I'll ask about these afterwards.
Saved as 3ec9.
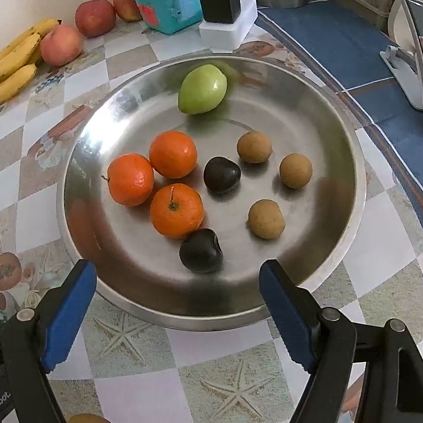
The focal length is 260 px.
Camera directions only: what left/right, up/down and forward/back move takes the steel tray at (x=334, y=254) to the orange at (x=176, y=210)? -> Left: 90 millimeters, then up: 24 millimeters, then forward: 42 millimeters.
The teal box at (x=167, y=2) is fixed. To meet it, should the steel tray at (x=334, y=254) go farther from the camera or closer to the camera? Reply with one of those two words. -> Farther.
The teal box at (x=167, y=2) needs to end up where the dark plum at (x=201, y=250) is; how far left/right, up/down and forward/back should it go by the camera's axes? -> Right: 28 millimeters, then down: 290 millimeters, then back: 108 millimeters.
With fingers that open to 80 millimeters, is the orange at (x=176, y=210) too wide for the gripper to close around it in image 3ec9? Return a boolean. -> False
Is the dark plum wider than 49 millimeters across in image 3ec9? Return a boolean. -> False
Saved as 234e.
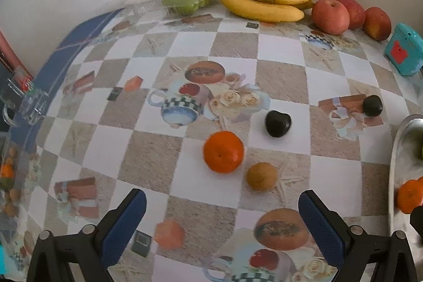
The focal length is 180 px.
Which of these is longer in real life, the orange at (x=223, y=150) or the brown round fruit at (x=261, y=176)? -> The orange.
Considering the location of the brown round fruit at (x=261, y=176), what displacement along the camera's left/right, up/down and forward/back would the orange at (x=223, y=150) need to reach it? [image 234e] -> Right: 32 millimeters, then down: 22 millimeters, then back: 3 millimeters.
